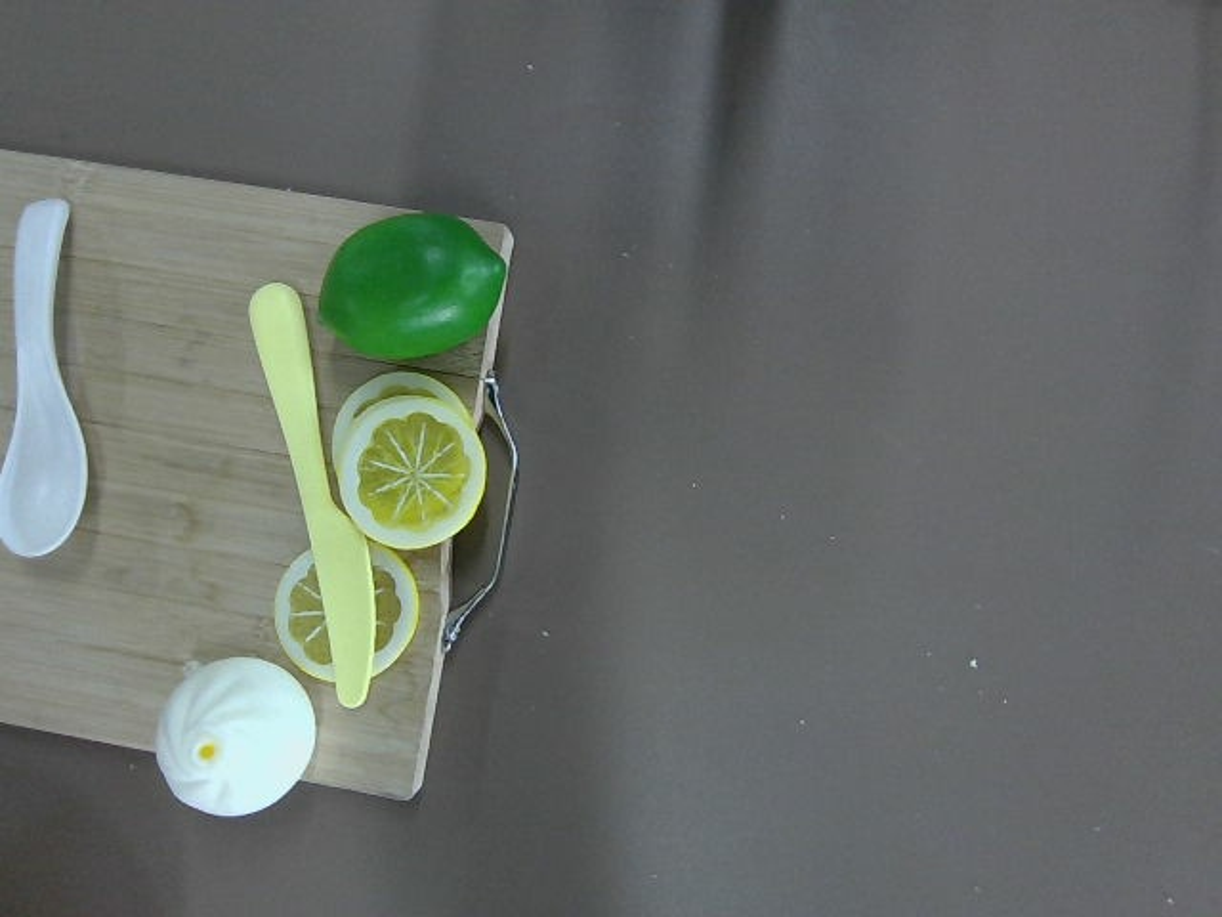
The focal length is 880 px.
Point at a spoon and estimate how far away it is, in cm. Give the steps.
Pixel: (44, 472)
Endpoints: (43, 201), (43, 554)
Apparent span = 554 - 201 = 353 px
Actual span ~ 14.7 cm
Depth = focal length * actual span / apparent span = 880 * 14.7 / 353 = 36.6 cm
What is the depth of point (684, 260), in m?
0.38
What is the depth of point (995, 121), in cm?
37.2
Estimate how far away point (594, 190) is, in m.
0.38
